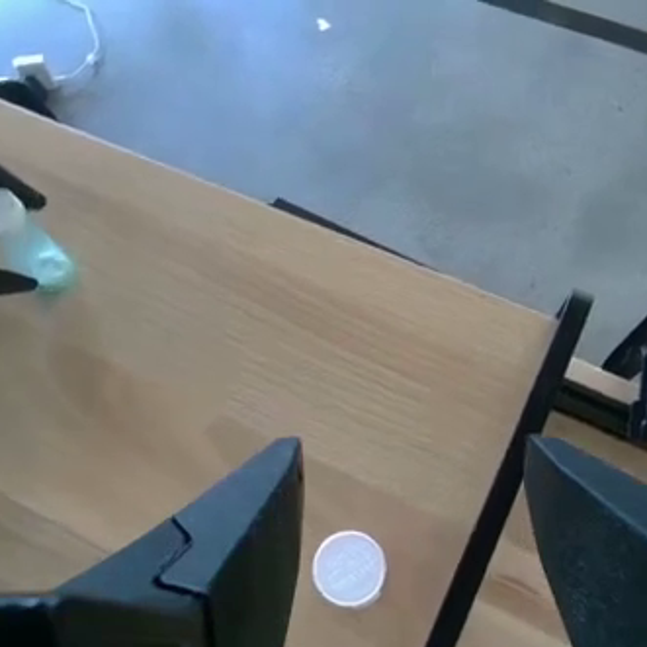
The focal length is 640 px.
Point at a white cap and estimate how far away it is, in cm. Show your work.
Location: (348, 563)
Edge pixels: (349, 532), (349, 606)
Span in pixels = 606 - 532 = 74 px
Real span ≈ 2.6 cm
Distance = focal length * real span / span in pixels = 640 * 2.6 / 74 = 22.5 cm
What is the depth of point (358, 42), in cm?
169.4
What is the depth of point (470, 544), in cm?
27.0
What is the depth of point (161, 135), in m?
1.61
